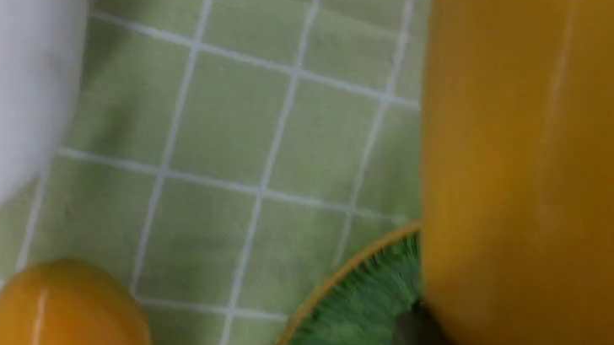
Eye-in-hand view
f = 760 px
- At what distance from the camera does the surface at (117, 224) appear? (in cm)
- 26.2 cm
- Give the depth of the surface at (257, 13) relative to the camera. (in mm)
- 279 mm
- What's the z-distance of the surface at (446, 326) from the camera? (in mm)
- 105 mm
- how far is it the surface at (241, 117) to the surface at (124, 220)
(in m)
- 0.057 m
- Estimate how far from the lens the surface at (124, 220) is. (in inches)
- 10.4 in
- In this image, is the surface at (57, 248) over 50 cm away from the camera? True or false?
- False
